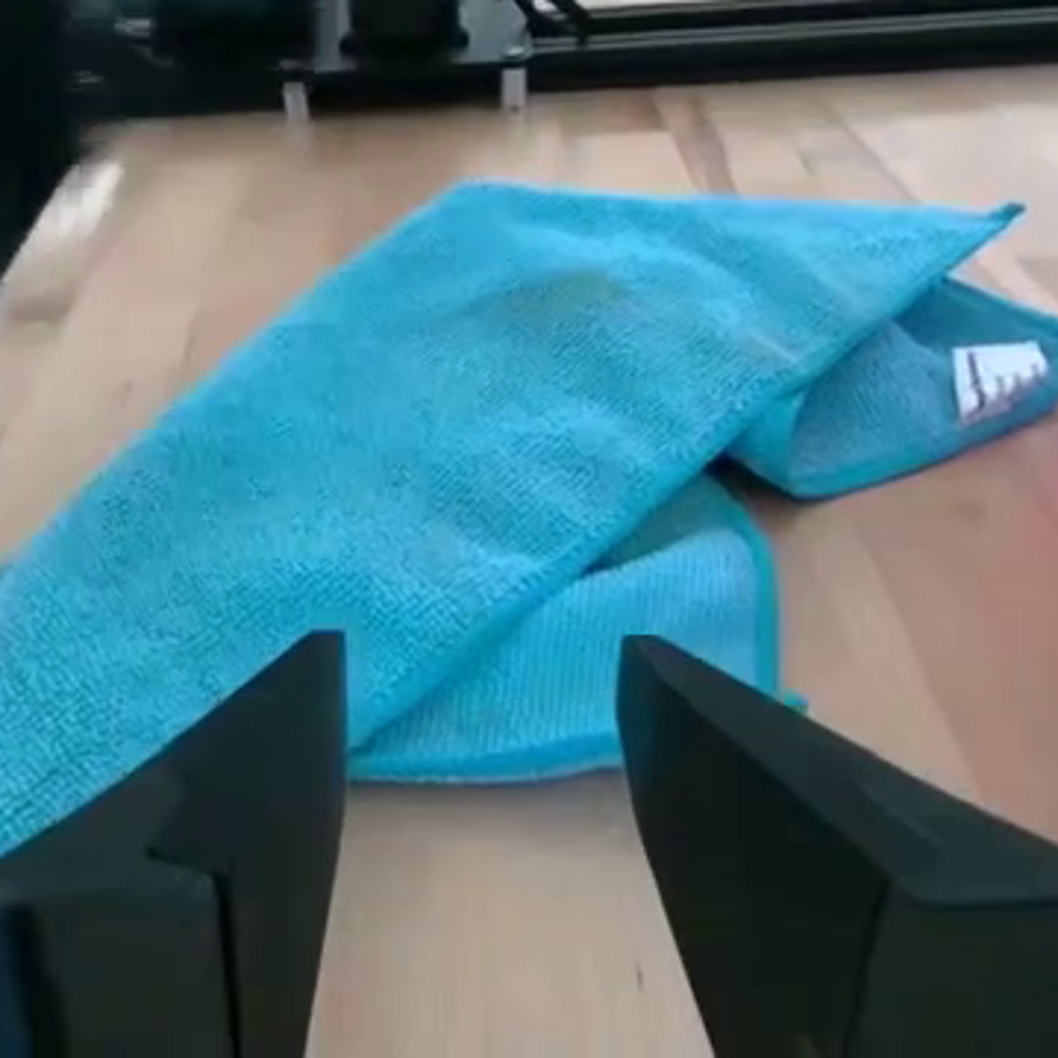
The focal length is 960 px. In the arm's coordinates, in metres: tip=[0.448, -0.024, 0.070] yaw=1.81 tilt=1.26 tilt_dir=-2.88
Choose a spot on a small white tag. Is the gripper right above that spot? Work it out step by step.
Small white tag: at (1000, 374)
Where the gripper would land: (507, 1013)
Error right in the picture ≈ 0.146 m
Error up in the picture ≈ 0.155 m
Picture right, in the arm's axes = (cos(yaw), sin(yaw)) = (cos(1.81), sin(1.81)) = (-0.237, 0.972)
Picture up, in the arm's axes = (-sin(yaw), cos(yaw)) = (-0.972, -0.237)
Move = error right × picture right + error up × picture up = 0.146 × (-0.237, 0.972) + 0.155 × (-0.972, -0.237) = (-0.185, 0.105) m
Target = tip + move = (0.448, -0.024) + (-0.185, 0.105) = (0.263, 0.081) m
Distance to move = √((-0.185)² + 0.105²) = 0.213 m
Lined up (within 0.02 m)? 0.213 ≥ 0.02, so no
